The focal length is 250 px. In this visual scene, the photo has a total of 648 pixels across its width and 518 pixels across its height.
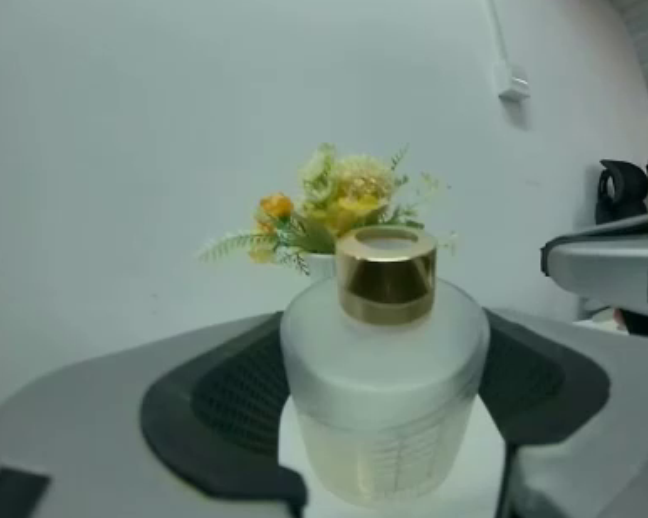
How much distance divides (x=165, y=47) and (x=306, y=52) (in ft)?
0.836

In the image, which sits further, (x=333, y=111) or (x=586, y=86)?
(x=586, y=86)

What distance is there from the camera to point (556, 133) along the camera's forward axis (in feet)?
1.523

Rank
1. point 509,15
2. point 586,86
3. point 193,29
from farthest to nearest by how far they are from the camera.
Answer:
point 586,86
point 509,15
point 193,29

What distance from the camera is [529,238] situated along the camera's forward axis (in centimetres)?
47.8

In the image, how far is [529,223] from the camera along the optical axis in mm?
474

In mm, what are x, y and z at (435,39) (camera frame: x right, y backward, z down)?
(232, -385, -486)

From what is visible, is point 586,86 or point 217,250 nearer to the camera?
point 217,250

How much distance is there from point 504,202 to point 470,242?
0.137 meters

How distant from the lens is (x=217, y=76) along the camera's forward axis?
0.346m

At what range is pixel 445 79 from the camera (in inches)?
15.83

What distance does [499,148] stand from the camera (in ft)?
1.442

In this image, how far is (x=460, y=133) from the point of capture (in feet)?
1.386

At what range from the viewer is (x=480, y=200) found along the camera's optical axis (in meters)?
0.448

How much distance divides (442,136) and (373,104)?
0.156 metres

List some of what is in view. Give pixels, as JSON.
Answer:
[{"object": "container", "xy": [386, 379]}]

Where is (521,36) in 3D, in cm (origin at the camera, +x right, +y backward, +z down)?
(57.8, -41.2, -65.8)

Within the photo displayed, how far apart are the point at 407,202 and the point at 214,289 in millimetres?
349
